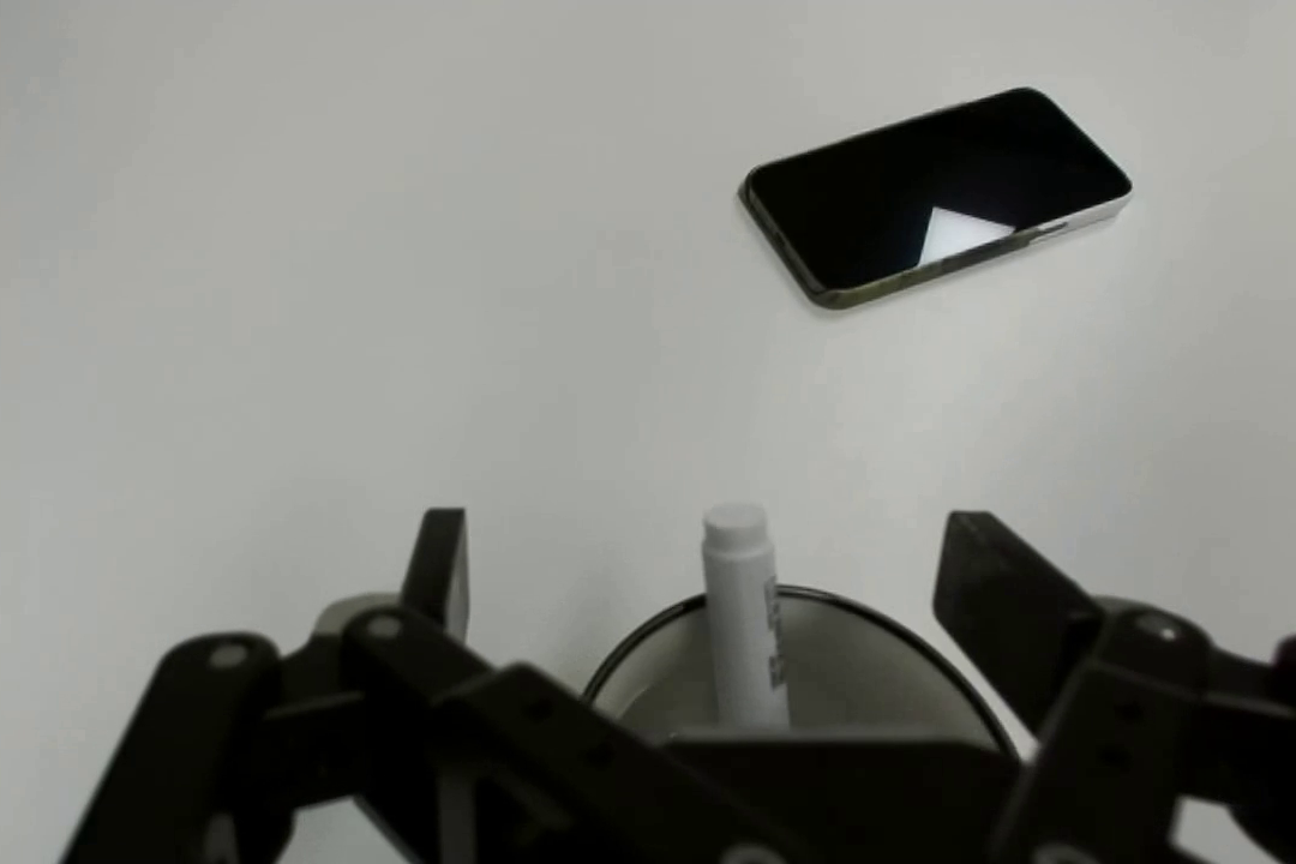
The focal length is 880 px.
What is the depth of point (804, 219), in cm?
35.7
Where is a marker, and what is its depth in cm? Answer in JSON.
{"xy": [744, 623], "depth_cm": 17.8}
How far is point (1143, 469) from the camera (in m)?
0.308
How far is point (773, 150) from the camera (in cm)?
38.6
